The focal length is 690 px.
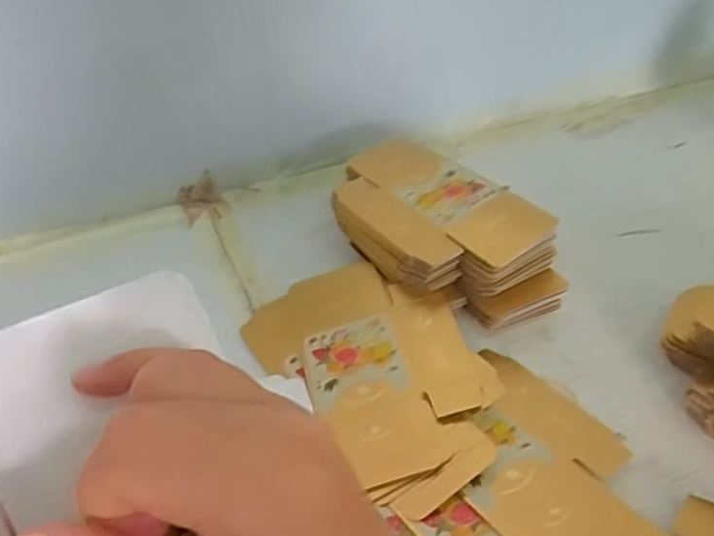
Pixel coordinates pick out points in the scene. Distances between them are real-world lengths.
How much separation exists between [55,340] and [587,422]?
0.336 metres

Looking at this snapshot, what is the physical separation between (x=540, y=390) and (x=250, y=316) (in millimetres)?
222

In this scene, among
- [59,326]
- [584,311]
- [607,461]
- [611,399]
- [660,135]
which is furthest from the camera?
[660,135]

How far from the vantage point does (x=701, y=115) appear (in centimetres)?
77.7

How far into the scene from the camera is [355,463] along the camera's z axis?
1.342 ft

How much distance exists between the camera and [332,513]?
0.154 meters

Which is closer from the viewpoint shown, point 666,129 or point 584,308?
point 584,308

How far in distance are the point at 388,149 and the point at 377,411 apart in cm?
26.2

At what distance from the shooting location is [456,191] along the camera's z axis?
0.547 metres

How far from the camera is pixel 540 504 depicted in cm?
38.4

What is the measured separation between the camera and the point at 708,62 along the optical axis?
821 millimetres

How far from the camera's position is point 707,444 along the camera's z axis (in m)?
0.417

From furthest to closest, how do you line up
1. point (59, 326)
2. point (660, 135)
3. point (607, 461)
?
point (660, 135)
point (607, 461)
point (59, 326)

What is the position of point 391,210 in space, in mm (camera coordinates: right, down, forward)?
(27, -45, 539)

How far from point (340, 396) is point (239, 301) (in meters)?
0.142

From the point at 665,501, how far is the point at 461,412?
0.127 m

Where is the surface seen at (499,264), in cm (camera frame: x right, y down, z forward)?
(10.3, -0.2, 49.2)

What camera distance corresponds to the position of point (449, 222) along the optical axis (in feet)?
1.719

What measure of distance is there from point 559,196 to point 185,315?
1.600 ft

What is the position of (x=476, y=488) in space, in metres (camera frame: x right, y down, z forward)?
(0.070, 0.127, 0.396)

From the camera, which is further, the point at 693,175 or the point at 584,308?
the point at 693,175

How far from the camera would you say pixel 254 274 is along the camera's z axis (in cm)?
57.0
